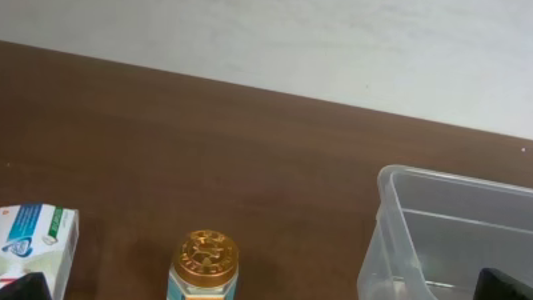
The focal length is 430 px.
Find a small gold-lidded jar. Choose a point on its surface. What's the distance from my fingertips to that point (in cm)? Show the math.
Where the fingertips would meet: pixel (263, 294), depth ≈ 9.5 cm
Small gold-lidded jar: pixel (204, 267), depth ≈ 25.5 cm
Forward = object depth − fingertip depth = 25.5 − 9.5 = 16.0 cm
Right of the fingertips ≈ -3.6 cm
Down from the fingertips ≈ 4.0 cm
Straight-line distance = √(forward² + right² + down²) = √(16.0² + (-3.6)² + 4.0²) = 16.9 cm
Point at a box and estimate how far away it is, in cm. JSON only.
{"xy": [32, 238], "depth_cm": 27.4}
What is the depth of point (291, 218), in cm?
38.8
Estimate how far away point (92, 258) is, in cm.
30.8
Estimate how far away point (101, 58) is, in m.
0.614
